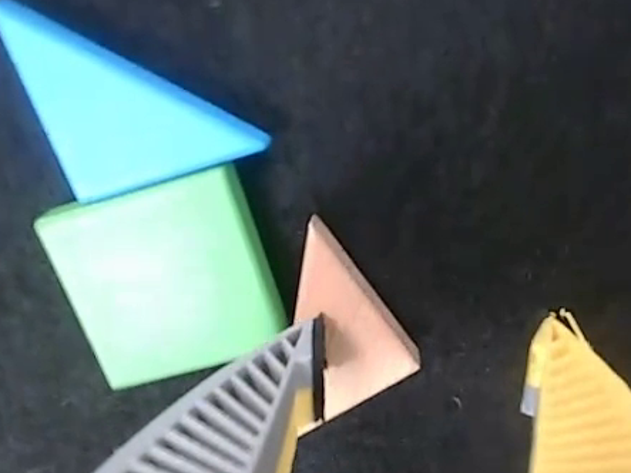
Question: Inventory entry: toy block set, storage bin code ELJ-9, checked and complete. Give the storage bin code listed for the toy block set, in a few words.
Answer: ELJ-9

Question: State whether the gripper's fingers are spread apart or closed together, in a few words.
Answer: Spread apart

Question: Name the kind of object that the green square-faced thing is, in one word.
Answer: Block

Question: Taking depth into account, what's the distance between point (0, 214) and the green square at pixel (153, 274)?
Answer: 1.3in

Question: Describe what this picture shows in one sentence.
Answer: A gripper with grey and yellow fingers reaches over a dark surface holding a few colored geometric blocks.

